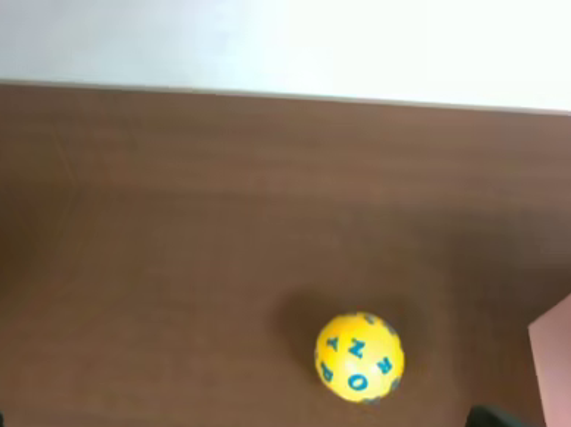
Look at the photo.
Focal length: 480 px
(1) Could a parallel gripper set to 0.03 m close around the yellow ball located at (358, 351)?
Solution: No
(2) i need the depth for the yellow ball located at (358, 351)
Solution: 33 cm
